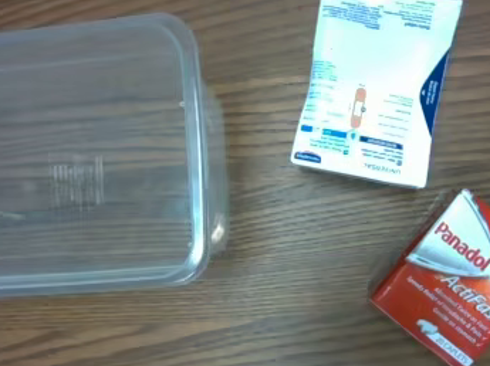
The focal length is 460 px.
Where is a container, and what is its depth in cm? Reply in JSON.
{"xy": [24, 145], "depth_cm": 33.9}
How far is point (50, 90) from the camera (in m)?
0.34
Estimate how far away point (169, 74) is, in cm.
32.3
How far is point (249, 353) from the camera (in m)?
0.32
